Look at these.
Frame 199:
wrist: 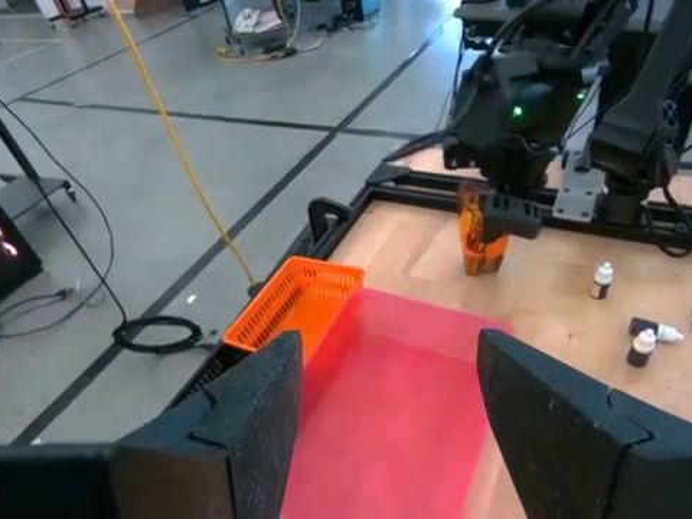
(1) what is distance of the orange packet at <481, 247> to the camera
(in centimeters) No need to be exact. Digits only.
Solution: 57
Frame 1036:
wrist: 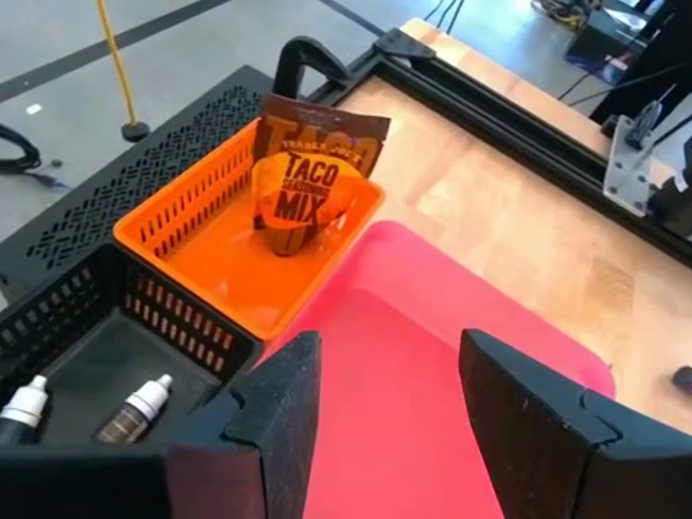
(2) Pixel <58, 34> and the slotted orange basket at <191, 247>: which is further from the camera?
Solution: pixel <58, 34>
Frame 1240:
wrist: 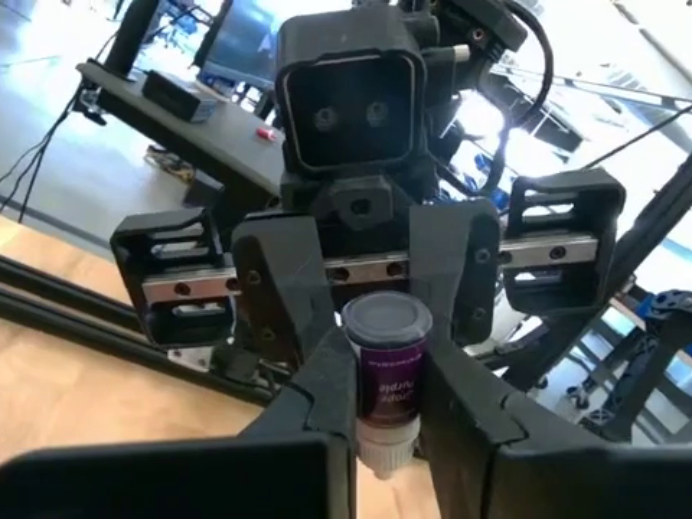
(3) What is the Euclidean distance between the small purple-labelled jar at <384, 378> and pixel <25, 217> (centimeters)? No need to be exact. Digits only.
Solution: 240
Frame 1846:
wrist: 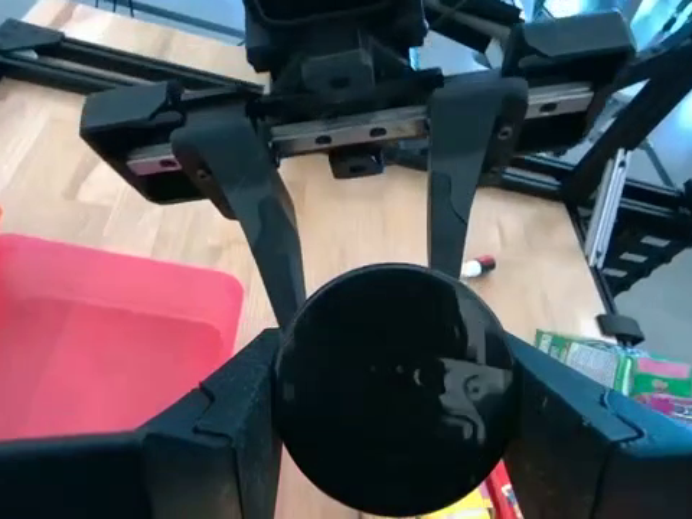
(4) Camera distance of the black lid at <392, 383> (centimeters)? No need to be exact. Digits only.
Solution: 8
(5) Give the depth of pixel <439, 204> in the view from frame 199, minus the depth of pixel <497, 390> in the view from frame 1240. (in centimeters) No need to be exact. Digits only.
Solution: 66
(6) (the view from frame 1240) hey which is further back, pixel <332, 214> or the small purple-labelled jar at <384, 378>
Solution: pixel <332, 214>
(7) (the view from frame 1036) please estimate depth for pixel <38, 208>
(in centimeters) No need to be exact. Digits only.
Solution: 123
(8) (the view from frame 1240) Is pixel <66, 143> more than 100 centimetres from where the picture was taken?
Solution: yes
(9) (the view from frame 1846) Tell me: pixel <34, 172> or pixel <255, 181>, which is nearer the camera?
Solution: pixel <255, 181>
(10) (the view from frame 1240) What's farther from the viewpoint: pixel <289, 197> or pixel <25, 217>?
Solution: pixel <25, 217>
